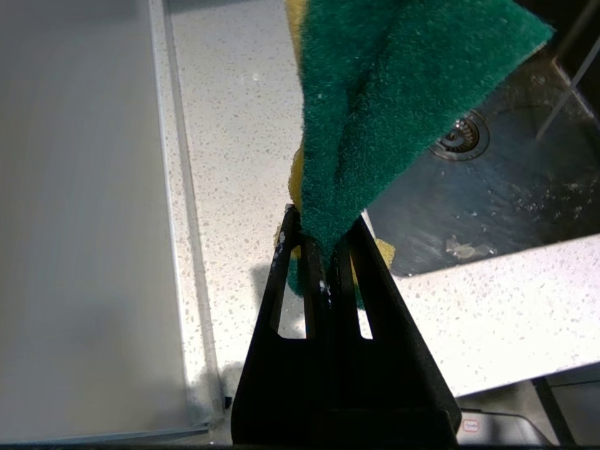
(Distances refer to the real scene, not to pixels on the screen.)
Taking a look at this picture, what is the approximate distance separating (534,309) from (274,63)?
1.214 ft

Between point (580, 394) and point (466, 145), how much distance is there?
64.6 cm

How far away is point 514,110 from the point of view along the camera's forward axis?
2.401 feet

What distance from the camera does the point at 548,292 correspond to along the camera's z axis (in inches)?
14.10

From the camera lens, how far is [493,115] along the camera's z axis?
729 mm

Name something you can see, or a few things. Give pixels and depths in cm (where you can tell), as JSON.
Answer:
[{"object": "sink", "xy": [541, 188], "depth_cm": 66.4}, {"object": "folded green-and-yellow sponge", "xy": [385, 106]}]

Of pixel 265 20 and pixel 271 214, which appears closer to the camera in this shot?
pixel 271 214

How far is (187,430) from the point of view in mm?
253

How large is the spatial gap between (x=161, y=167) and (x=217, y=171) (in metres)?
0.071

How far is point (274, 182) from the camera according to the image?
0.409m

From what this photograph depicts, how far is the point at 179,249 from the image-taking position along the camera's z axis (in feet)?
1.091

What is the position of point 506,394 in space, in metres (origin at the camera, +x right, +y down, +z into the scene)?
(0.511, 0.420, 1.014)

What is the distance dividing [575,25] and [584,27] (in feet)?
0.051

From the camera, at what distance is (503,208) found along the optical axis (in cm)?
64.8

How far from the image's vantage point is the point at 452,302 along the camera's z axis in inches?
13.91

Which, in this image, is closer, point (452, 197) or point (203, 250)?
point (203, 250)

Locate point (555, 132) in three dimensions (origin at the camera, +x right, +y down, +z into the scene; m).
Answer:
(0.440, -0.159, 0.713)

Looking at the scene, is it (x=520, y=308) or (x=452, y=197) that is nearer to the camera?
(x=520, y=308)
